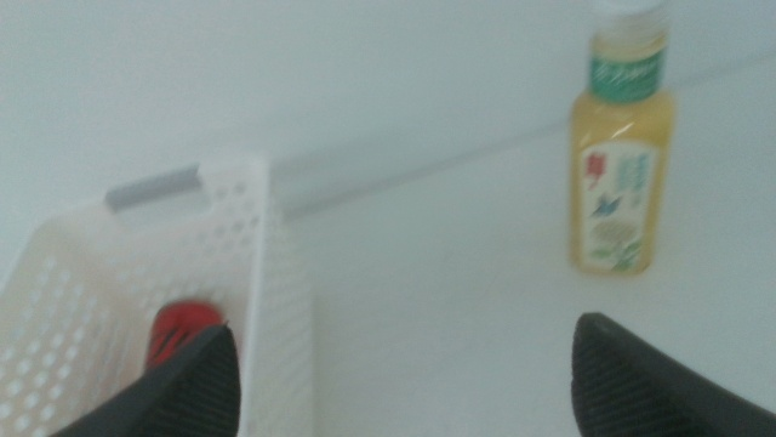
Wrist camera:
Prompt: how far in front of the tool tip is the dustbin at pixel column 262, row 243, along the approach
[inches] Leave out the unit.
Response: 8.1

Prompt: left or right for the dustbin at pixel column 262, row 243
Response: left

